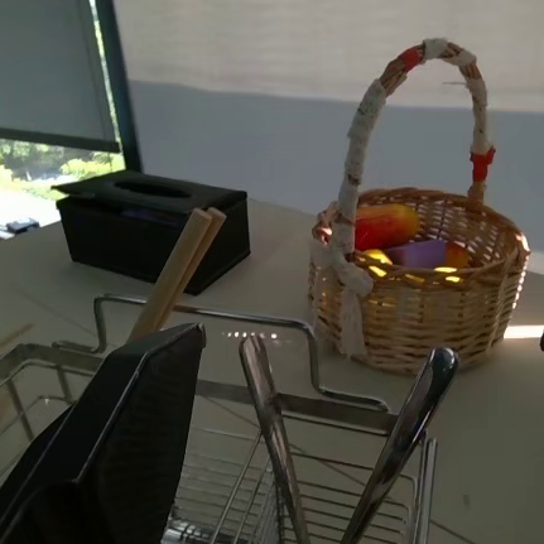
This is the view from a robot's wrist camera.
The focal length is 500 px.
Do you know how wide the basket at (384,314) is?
The basket at (384,314): about 17cm.
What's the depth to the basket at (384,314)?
I'd say 40cm.
